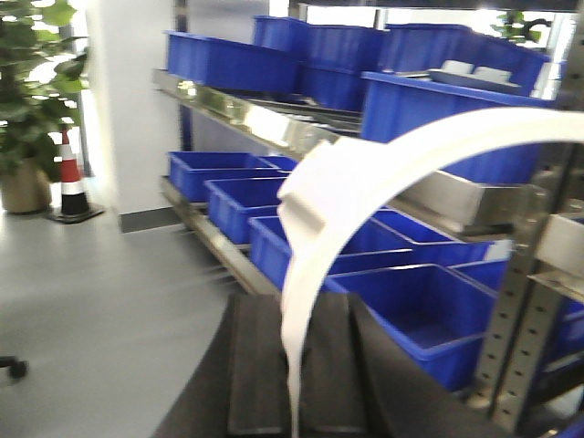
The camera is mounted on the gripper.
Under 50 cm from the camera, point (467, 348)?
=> no
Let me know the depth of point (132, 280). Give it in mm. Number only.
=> 2061
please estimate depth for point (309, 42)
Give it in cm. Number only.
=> 186.5
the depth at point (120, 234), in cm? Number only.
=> 249.4
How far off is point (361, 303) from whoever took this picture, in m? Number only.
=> 0.106
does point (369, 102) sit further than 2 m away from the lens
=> no
